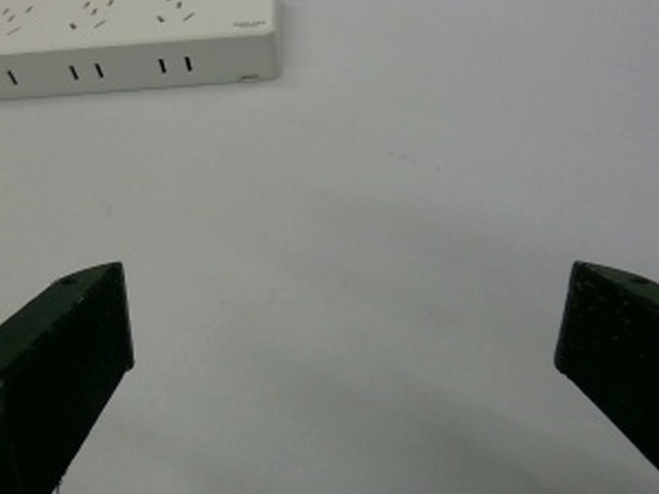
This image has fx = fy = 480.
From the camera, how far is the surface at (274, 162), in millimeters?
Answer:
193 millimeters
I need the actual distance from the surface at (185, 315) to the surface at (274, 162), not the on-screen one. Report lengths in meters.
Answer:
0.075 meters
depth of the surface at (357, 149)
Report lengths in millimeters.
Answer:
197 millimeters
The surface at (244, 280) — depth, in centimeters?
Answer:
15.7 centimeters
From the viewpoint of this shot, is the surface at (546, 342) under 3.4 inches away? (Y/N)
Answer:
N
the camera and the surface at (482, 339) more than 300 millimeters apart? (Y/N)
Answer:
N
